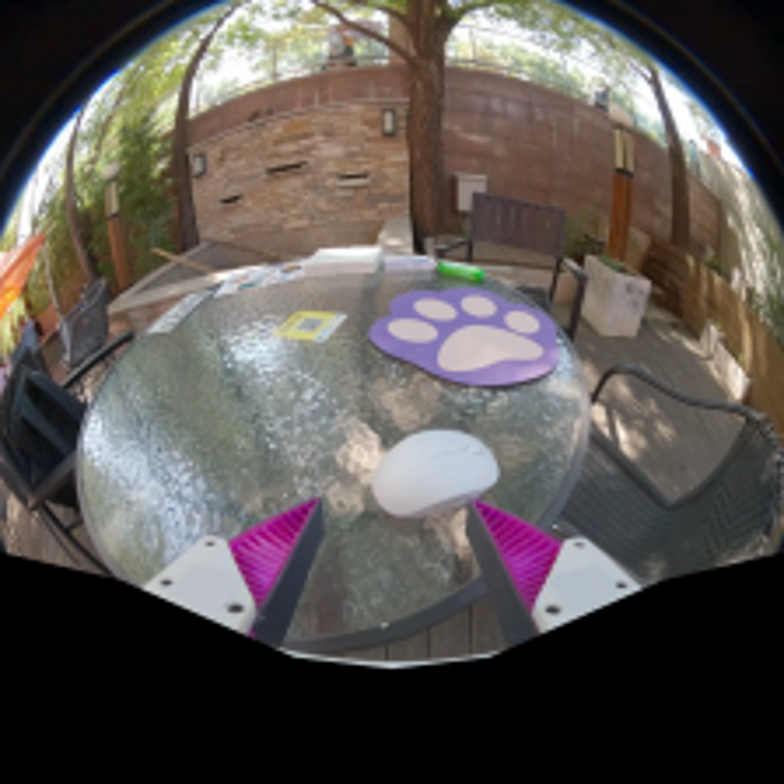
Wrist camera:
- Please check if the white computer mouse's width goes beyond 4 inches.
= No.
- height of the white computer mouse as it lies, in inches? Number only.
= 1.4
